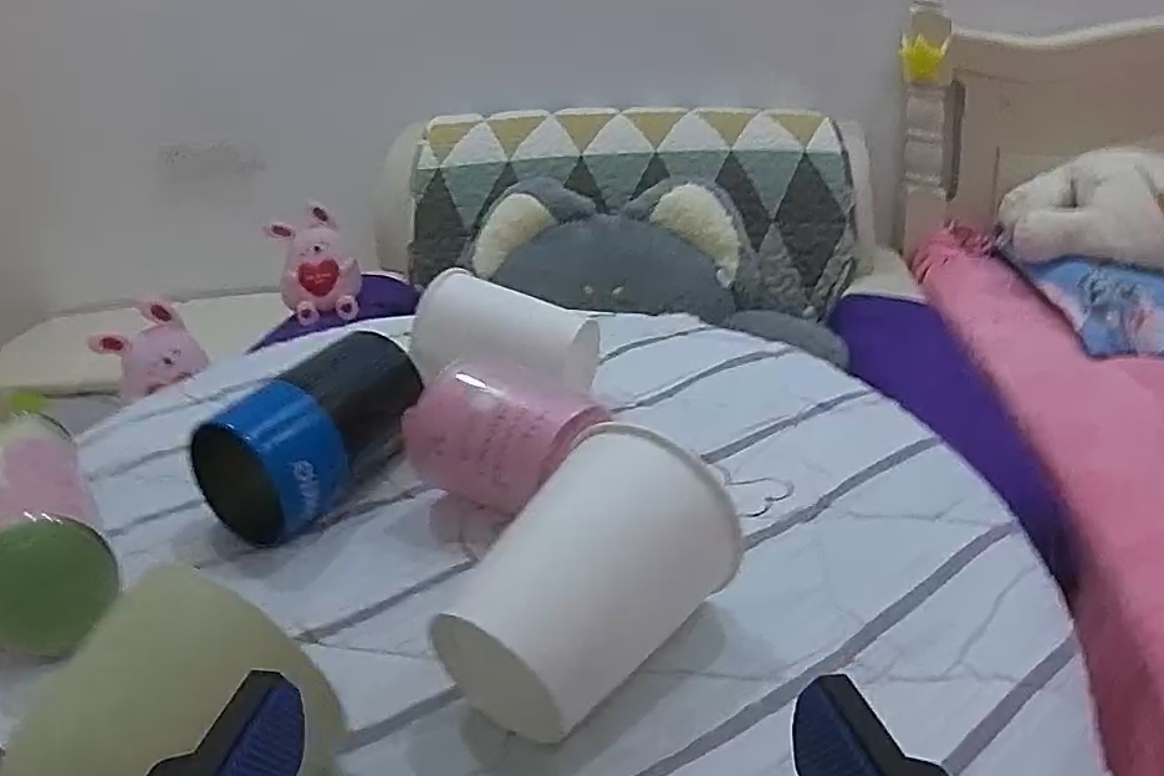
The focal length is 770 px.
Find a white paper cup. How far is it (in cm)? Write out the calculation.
Location: (631, 534)
Opposite edges: (514, 520), (661, 644)
Apparent span = √((661 − 514)² + (644 − 520)²) = 192 px
Actual span ≈ 5.9 cm
Distance = focal length × actual span / apparent span = 770 × 5.9 / 192 = 23.7 cm
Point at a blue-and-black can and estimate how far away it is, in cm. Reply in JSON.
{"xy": [285, 449], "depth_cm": 30.6}
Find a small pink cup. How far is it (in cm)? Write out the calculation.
Location: (493, 427)
Opposite edges: (473, 501), (525, 370)
Apparent span = √((525 − 473)² + (501 − 370)²) = 141 px
Actual span ≈ 5.8 cm
Distance = focal length × actual span / apparent span = 770 × 5.8 / 141 = 31.7 cm
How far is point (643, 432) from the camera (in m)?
0.24
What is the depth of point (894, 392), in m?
0.72
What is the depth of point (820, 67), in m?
1.03
